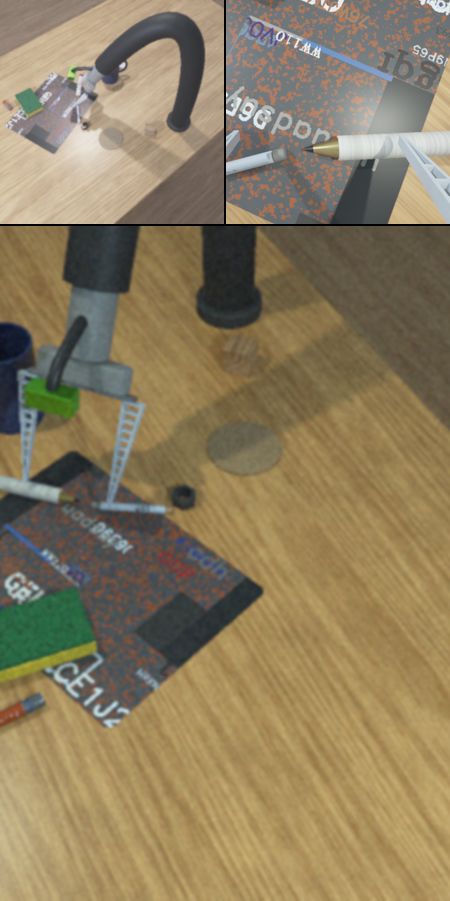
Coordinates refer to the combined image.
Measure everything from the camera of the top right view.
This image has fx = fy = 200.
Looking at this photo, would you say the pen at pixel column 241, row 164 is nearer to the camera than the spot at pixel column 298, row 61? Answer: yes
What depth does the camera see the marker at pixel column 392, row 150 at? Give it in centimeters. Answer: 14.0 cm
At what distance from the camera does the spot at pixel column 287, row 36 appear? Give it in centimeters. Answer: 15.8 cm
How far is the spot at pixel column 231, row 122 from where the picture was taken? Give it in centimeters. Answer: 14.6 cm
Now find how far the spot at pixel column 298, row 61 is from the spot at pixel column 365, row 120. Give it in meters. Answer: 0.068 m
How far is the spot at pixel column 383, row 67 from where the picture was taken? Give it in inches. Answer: 6.4 in
